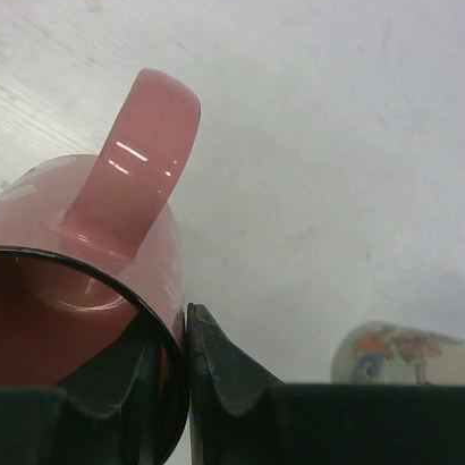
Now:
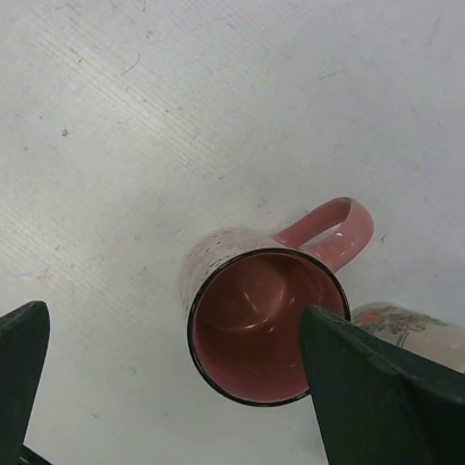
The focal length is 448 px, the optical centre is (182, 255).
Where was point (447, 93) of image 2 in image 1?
[409, 97]
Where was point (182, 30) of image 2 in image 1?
[126, 52]
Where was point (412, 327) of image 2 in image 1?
[425, 351]
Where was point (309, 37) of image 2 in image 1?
[265, 50]
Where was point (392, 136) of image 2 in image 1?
[363, 146]
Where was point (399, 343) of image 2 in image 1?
[419, 374]
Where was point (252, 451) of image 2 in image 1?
out of view
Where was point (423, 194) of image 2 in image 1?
[400, 203]
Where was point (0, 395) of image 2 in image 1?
on the gripper
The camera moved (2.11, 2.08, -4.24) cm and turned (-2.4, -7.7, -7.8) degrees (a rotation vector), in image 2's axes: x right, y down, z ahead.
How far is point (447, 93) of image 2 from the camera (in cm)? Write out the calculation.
In image 1: (409, 97)
Lens distortion: small
With the camera's turn undone = (409, 97) rotated by (2.4, 7.7, 7.8) degrees = (519, 101)
Parallax in x = 519 - 447 = 72 px
Pixels from centre = 519 - 182 = 337 px
Depth = (focal length · move right - pixels from centre · move ahead) / parallax = (448 · 2.11 - 337 · (-4.24)) / 72 = (945.28 - (-1428.88)) / 72 = 2374.16 / 72 = 33.0 cm
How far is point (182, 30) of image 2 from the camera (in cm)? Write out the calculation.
In image 1: (126, 52)
Lens distortion: small
With the camera's turn undone = (126, 52) rotated by (2.4, 7.7, 7.8) degrees = (216, 28)
Parallax in x = 216 - 182 = 34 px
Pixels from centre = 216 - 182 = 34 px
Depth = (focal length · move right - pixels from centre · move ahead) / parallax = (448 · 2.11 - 34 · (-4.24)) / 34 = (945.28 - (-144.16)) / 34 = 1089.44 / 34 = 32.0 cm
